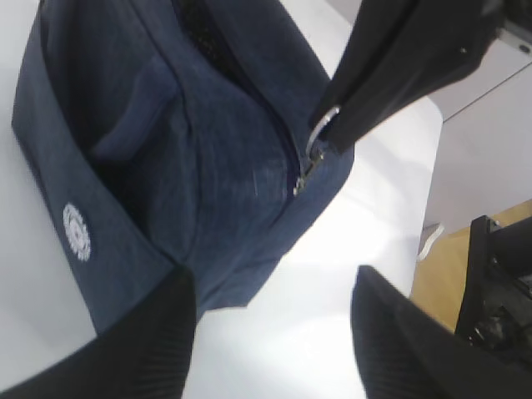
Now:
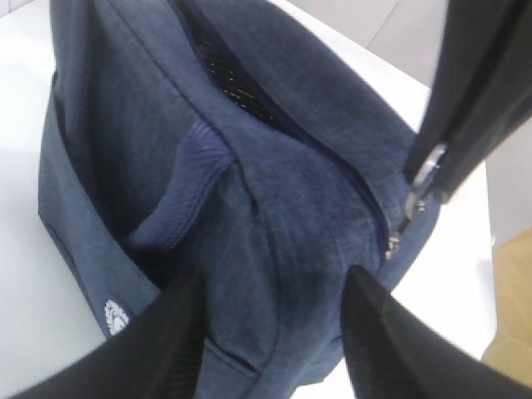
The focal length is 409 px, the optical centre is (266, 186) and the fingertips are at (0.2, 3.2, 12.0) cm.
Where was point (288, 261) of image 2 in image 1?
[210, 177]
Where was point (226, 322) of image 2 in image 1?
[160, 225]
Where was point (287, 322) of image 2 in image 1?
[203, 223]
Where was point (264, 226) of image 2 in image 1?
[195, 148]
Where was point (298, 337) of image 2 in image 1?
[211, 237]
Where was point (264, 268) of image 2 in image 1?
[190, 179]
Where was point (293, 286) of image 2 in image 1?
[210, 196]
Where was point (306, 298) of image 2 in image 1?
[221, 208]
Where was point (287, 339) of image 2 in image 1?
[202, 237]
